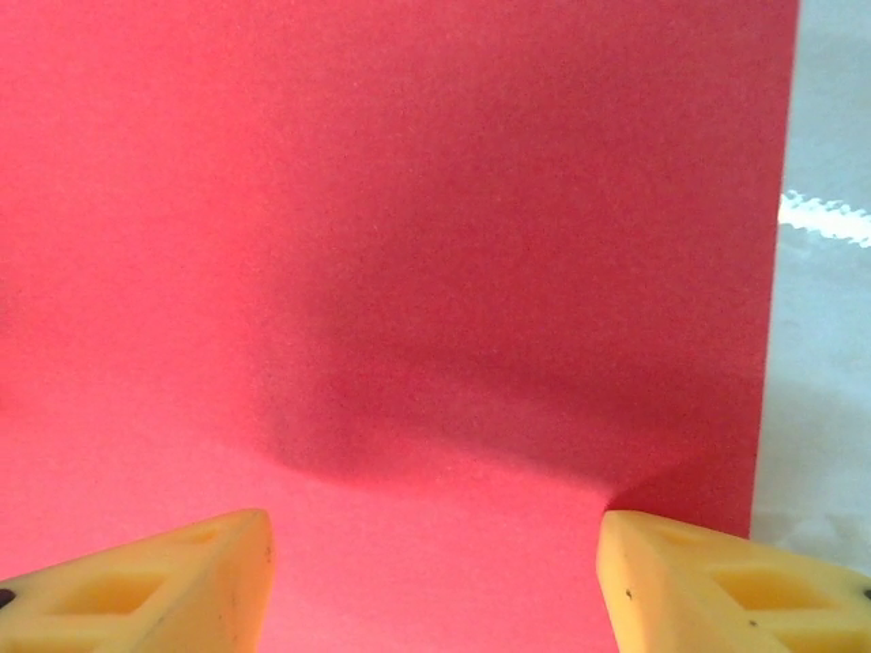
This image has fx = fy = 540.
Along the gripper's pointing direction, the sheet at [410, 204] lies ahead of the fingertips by 0.009 m.
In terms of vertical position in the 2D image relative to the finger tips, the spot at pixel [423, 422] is further up.
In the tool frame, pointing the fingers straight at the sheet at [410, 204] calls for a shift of 0.004 m to the left and 0.055 m up.
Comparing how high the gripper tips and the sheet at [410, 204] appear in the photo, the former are lower.
